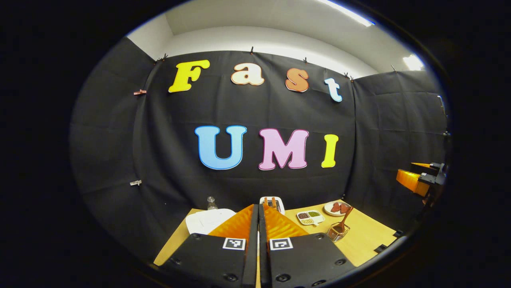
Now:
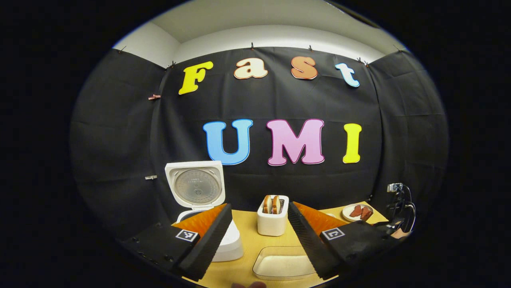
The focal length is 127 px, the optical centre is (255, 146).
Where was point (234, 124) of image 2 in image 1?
[228, 130]
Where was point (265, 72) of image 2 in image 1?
[261, 80]
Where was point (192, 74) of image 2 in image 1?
[185, 71]
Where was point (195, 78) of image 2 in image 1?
[189, 76]
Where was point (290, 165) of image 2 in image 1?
[278, 170]
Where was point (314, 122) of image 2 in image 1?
[301, 132]
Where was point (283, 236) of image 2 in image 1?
hidden
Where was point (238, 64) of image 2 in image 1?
[236, 67]
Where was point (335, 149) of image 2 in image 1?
[315, 155]
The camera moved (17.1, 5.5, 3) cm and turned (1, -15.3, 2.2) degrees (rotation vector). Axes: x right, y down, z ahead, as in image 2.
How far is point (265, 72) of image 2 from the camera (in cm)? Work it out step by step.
In image 1: (261, 80)
Lens distortion: too large to triangulate
Depth ≈ 75.6 cm
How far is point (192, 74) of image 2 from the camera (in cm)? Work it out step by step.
In image 1: (185, 71)
Lens distortion: too large to triangulate
Depth ≈ 79.3 cm
